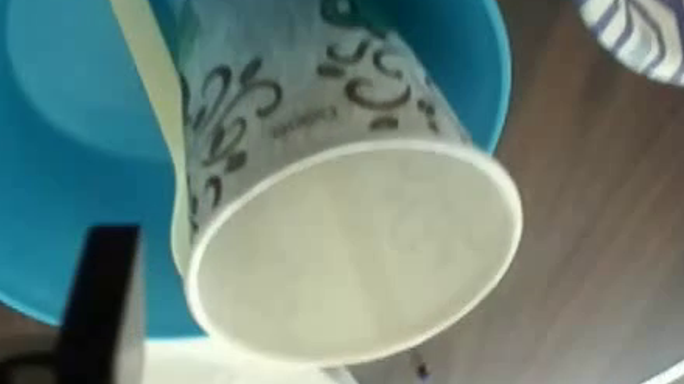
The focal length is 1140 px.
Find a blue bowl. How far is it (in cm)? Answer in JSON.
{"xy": [41, 156], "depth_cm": 38.2}
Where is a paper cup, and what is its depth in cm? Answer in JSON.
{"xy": [352, 202], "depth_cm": 35.0}
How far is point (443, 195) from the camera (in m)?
0.32
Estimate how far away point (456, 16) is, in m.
0.33
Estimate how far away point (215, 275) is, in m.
0.30
